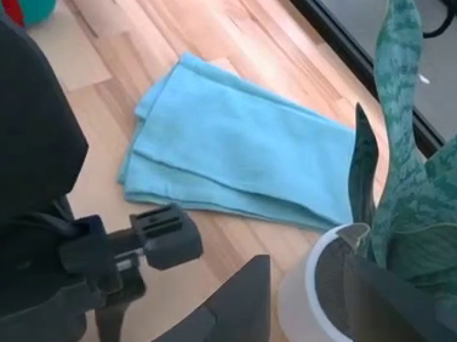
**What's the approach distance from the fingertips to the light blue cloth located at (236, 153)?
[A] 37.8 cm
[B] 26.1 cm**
[B]

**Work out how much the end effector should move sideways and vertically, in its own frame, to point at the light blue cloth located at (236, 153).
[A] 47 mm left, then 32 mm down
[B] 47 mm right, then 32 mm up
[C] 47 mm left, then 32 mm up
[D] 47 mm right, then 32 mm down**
[A]

